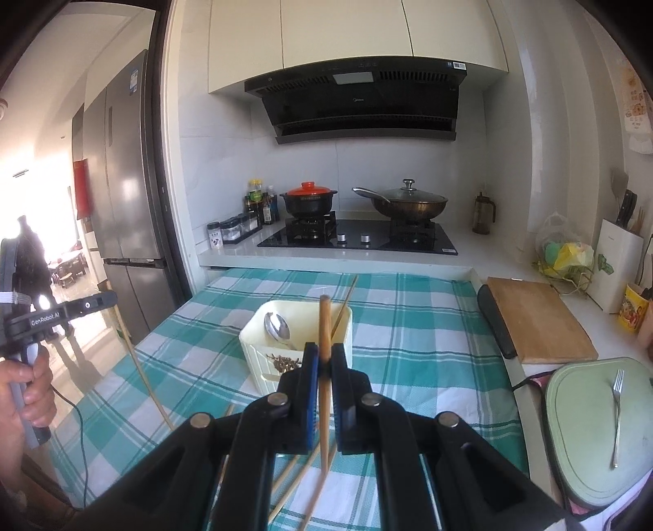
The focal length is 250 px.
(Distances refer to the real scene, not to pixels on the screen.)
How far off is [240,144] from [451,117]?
1.057 metres

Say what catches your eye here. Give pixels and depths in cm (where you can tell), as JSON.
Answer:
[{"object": "bin", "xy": [261, 367], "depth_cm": 36.3}, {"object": "fork", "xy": [618, 393]}, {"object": "red-lidded pot", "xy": [310, 198], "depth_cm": 97.9}, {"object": "teal checked table", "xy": [407, 326], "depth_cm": 54.7}, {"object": "wok", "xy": [407, 204], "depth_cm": 81.9}, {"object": "spoon", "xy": [277, 326], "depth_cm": 44.6}]

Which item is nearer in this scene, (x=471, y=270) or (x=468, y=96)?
(x=471, y=270)

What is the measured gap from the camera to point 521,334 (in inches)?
14.02

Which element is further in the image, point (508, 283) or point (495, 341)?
point (508, 283)

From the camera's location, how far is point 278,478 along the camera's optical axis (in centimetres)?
26.2

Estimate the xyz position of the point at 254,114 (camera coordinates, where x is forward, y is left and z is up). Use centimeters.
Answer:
(116.8, 39.4, 96.7)

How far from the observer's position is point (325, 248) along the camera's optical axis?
88.9 centimetres

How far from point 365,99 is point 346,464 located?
3.952 ft

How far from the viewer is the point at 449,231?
3.366ft

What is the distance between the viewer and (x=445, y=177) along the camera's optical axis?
106.6cm

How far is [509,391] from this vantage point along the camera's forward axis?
1.067ft

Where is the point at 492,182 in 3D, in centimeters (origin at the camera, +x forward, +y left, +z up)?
(90.7, -79.5, 46.6)

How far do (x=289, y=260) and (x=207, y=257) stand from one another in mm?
376

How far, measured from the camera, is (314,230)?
1036mm

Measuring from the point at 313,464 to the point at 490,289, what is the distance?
1.817 ft

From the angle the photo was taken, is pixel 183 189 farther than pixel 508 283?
Yes

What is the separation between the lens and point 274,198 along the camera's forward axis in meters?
1.312
